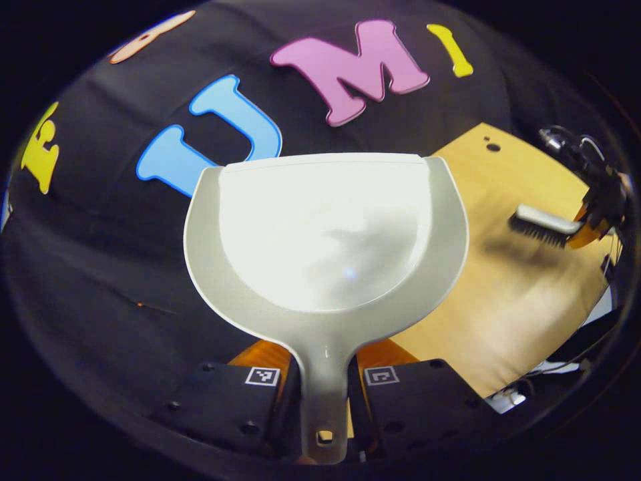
### If I'm looking through this camera, how far away is the spot at pixel (398, 379) (mm)?
61 millimeters.

### What is the direct line distance between the spot at pixel (435, 302) and the spot at pixel (360, 252) (mm)?
63 millimeters.

### Any idea how far the spot at pixel (251, 214) is from the spot at pixel (352, 229) (mm)?
74 millimeters.

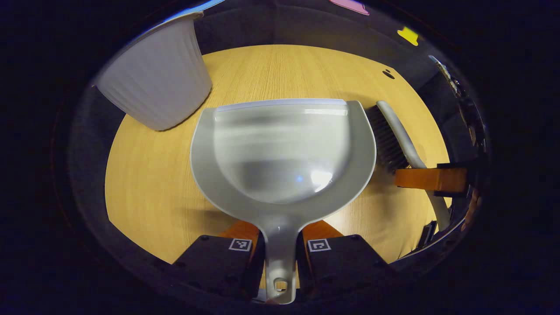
### If I'm looking through this camera, how far away is the spot at pixel (160, 185) (mm)?
151 millimeters.

### What is the direct line distance between the spot at pixel (285, 203) and the spot at pixel (267, 116) (mm)?
107 millimeters.

### Any idea how far the spot at pixel (240, 189) is from the spot at pixel (160, 185) (mm)?
137 millimeters.

